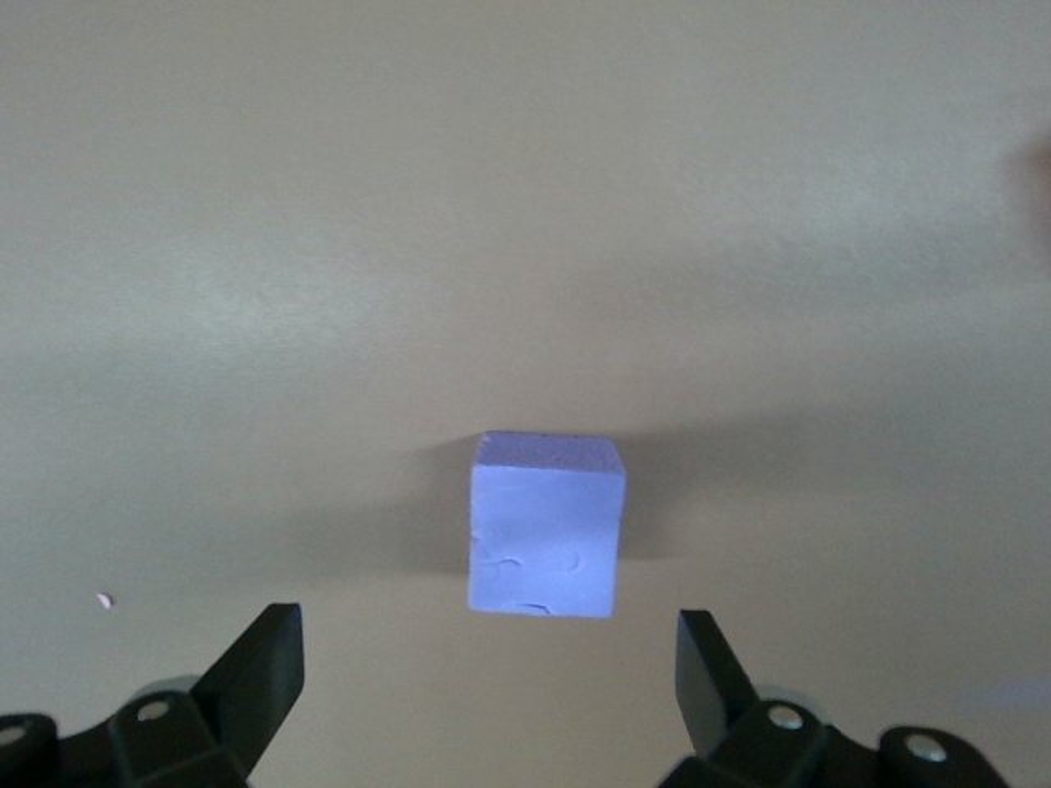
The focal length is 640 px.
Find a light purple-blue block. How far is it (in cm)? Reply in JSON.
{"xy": [546, 491], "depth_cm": 24.5}
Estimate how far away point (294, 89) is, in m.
0.273
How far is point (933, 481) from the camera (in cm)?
29.8
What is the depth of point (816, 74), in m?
0.267
